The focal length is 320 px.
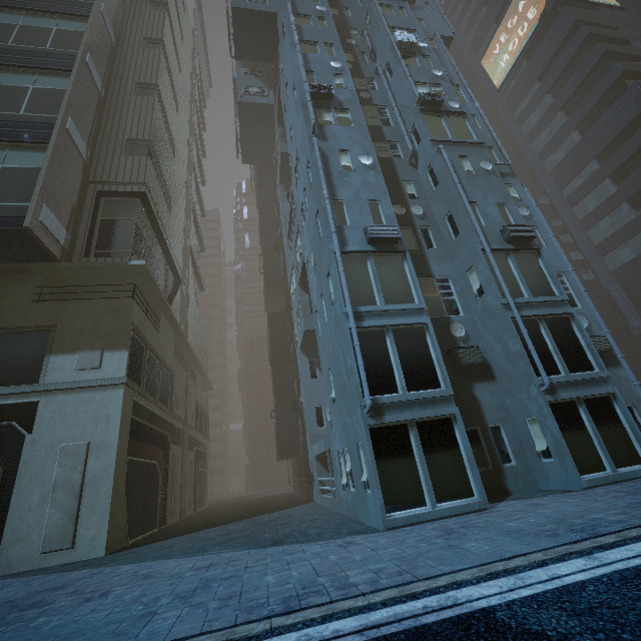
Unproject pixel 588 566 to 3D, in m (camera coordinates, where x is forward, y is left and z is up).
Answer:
(4.18, -3.49, -3.20)

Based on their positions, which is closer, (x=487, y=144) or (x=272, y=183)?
(x=487, y=144)

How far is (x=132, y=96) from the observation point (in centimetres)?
2170

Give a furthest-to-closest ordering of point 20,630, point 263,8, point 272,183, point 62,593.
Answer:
point 272,183 → point 263,8 → point 62,593 → point 20,630

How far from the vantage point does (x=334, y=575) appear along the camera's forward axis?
17.2 ft

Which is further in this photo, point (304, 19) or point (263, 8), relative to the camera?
point (263, 8)

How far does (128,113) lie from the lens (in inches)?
823

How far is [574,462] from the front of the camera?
31.7 feet

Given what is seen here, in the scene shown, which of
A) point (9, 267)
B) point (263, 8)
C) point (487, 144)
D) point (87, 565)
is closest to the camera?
point (87, 565)

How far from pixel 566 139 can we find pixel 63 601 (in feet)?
145

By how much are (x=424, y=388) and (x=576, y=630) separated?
23.5 feet

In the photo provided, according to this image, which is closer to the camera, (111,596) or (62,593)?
(111,596)

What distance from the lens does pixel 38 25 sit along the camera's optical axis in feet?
63.3

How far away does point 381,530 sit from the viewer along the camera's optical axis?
26.5ft

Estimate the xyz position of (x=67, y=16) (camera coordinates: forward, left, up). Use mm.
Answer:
(20000, 15781, 18969)

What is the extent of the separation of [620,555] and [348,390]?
678 centimetres

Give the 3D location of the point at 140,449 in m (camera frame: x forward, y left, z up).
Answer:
(14.92, 8.37, -5.99)

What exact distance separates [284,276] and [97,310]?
14572 mm

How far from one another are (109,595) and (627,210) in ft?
125

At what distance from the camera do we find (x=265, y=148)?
30656mm

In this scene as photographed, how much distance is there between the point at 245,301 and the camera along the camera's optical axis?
70.1m

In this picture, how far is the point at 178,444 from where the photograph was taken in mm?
22312

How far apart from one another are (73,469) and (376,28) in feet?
94.4
